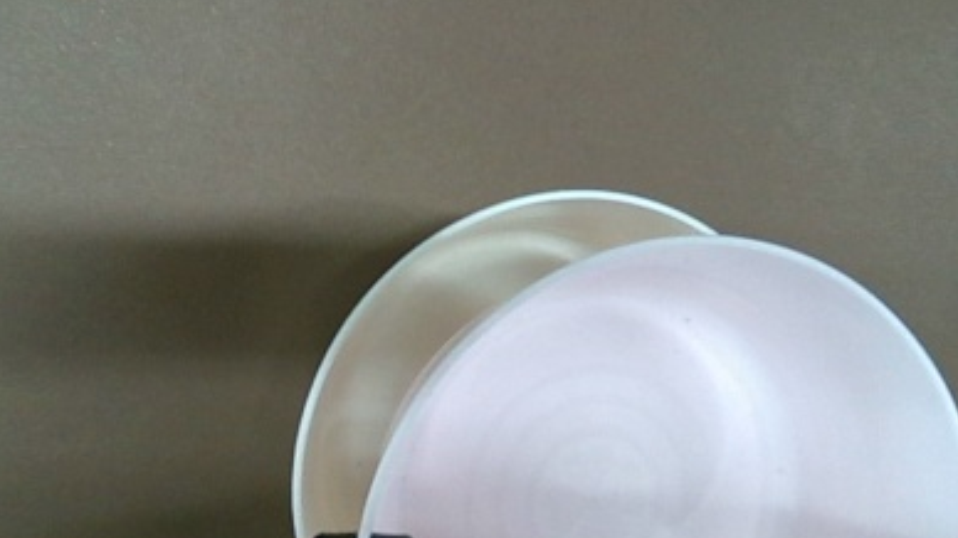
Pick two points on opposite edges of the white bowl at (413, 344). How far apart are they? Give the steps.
Physical span ≈ 10.2 cm
Opposite edges: (292, 465), (617, 192)
Span in the image = √((617 − 292)² + (465 − 192)²) = 424 px
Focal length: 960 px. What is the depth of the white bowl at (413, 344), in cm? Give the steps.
Distance = focal length × physical span / span in the image = 960 × 10.2 / 424 = 23.1 cm
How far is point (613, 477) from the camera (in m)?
0.204
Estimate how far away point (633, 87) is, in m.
0.236
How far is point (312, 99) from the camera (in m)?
0.217
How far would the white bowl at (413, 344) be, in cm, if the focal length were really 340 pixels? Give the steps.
Distance = focal length × physical span / span in the image = 340 × 10.2 / 424 = 8.2 cm
